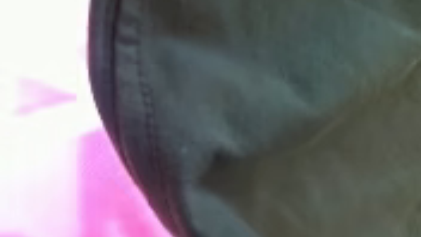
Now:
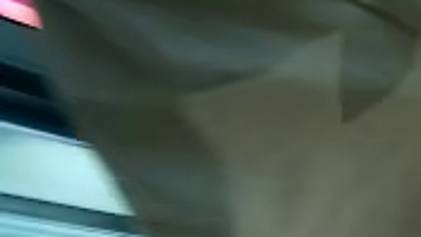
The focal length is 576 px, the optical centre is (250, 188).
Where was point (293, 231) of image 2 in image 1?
out of view
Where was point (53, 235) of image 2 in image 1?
out of view
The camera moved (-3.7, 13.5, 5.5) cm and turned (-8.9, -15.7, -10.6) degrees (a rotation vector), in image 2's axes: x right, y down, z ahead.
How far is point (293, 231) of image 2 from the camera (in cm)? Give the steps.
In image 1: out of view, so can't triangulate
Depth by eye ≈ 23.5 cm
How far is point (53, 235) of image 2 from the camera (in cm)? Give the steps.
In image 1: out of view, so can't triangulate
Depth by eye ≈ 20.2 cm
